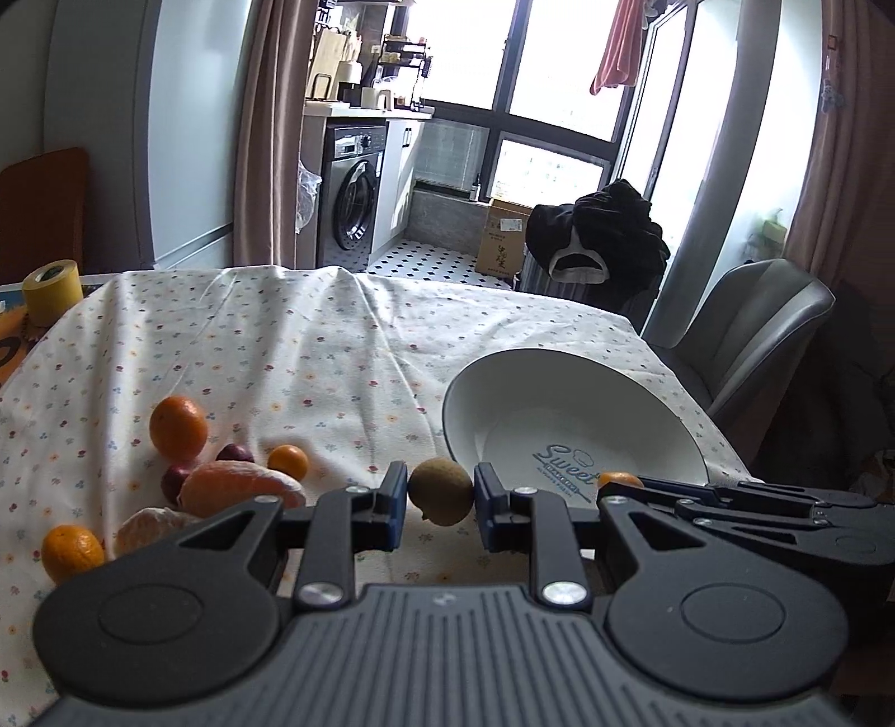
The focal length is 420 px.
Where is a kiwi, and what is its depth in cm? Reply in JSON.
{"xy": [439, 485], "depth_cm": 13.0}
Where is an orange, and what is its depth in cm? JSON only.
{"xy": [178, 428], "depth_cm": 22.0}
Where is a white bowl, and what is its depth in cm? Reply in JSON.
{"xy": [554, 420], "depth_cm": 33.0}
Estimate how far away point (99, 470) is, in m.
0.20
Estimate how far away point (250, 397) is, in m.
0.29
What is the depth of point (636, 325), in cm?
127.4
